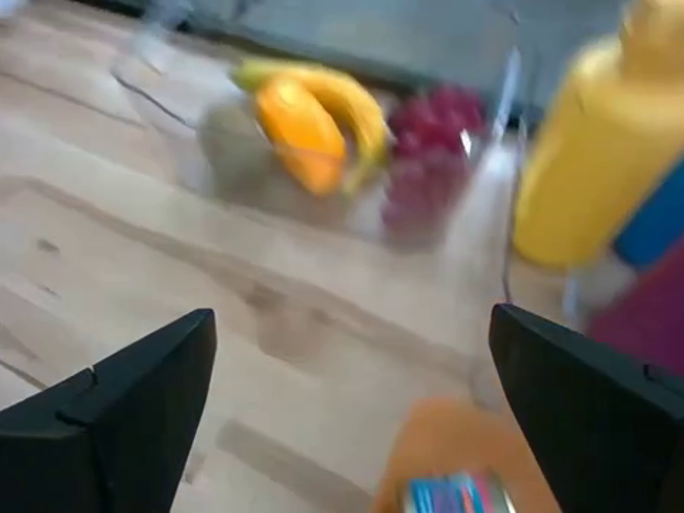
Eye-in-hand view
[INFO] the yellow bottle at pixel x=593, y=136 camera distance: 23.9 centimetres.
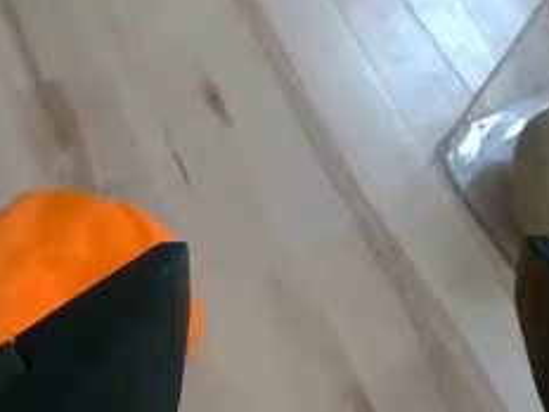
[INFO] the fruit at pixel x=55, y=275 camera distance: 21.2 centimetres.
